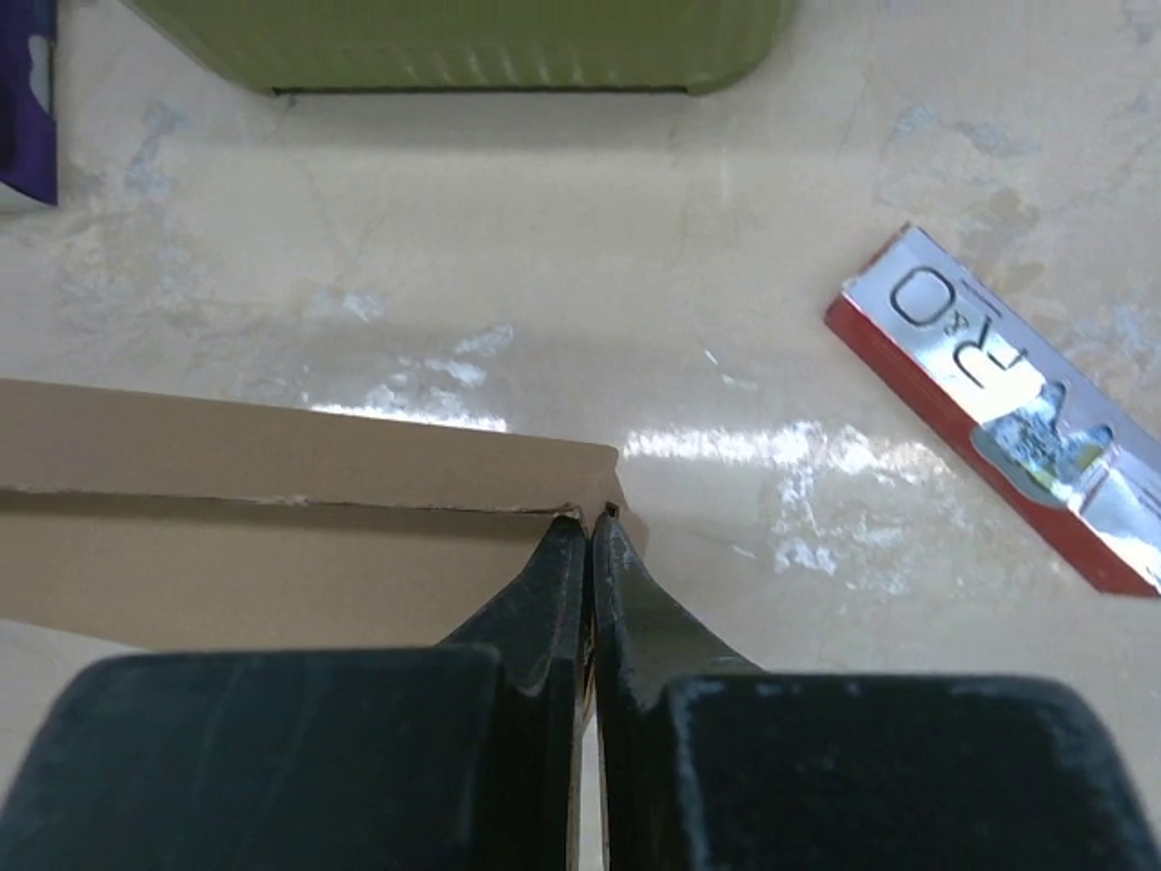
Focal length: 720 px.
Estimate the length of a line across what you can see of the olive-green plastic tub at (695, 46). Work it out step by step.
True size ~ 29.1 cm
Edges: (182, 46), (770, 46)
Apparent size = 770 - 182 = 588 px
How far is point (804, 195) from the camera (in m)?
0.366
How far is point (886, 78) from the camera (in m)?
0.367
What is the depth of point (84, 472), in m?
0.178
